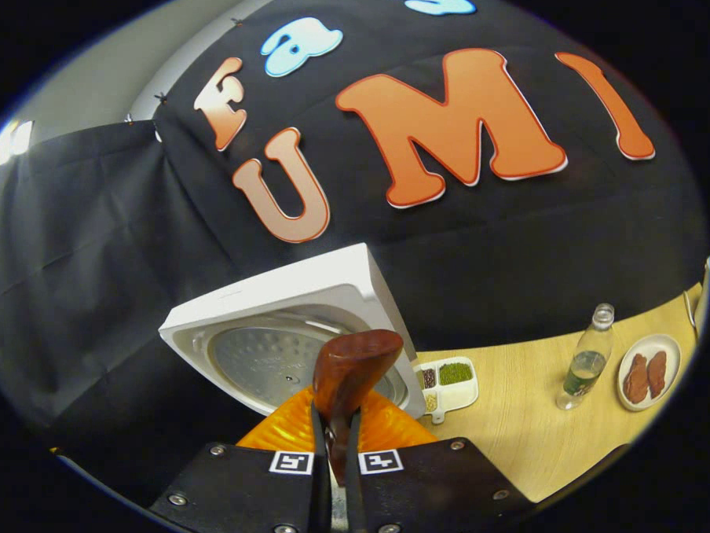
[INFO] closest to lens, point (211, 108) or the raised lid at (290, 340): The raised lid at (290, 340).
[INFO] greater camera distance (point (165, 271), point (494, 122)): Point (165, 271).
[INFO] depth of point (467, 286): 0.49 metres.
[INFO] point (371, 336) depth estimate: 0.09 metres.
